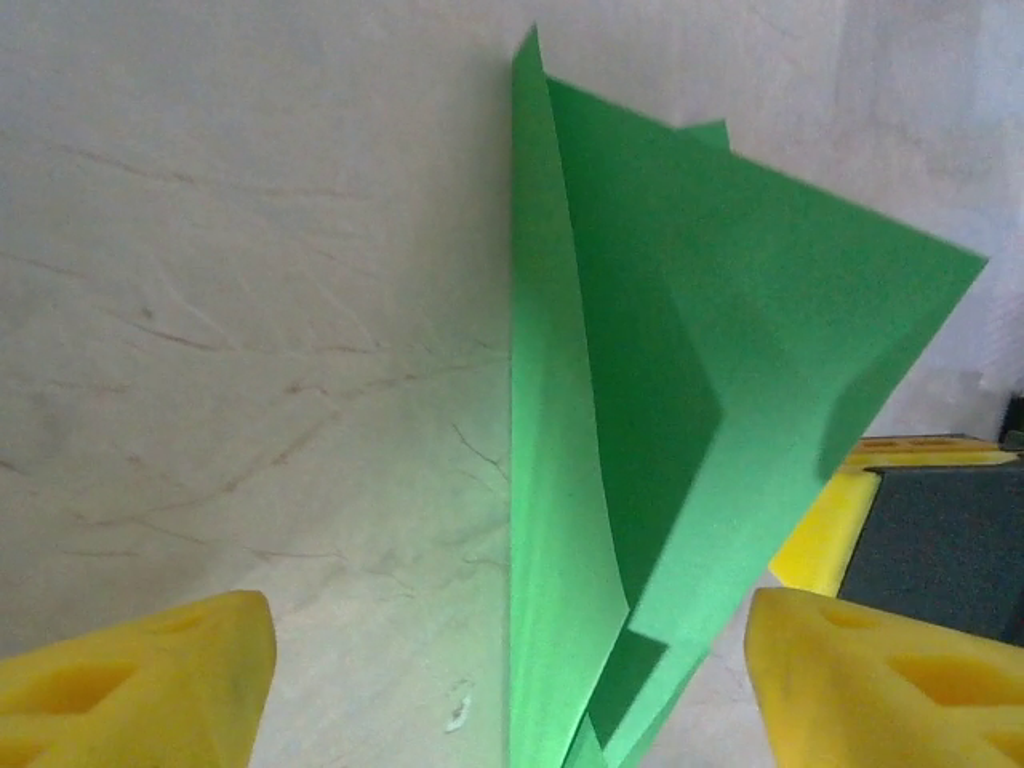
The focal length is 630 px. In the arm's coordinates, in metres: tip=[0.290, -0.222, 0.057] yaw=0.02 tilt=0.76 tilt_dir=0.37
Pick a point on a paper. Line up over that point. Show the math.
Paper: at (724, 448)
Where the gripper would land: (372, 537)
Error right in the image ≈ 0.048 m
Error up in the image ≈ 0.018 m
Image right, in the arm's axes = (cos(yaw), sin(yaw)) = (cos(0.02), sin(0.02)) = (1.000, 0.020)
Image up, in the arm's axes = (-sin(yaw), cos(yaw)) = (-0.020, 1.000)
Move = error right · image right + error up · image up = 0.048 · (1.000, 0.020) + 0.018 · (-0.020, 1.000) = (0.048, 0.019) m
Target = tip + move = (0.290, -0.222) + (0.048, 0.019) = (0.338, -0.203) m
Distance to move = √(0.048² + 0.019²) = 0.052 m
Lined up to begin with (within 0.02 m)? 0.052 ≥ 0.02, so no
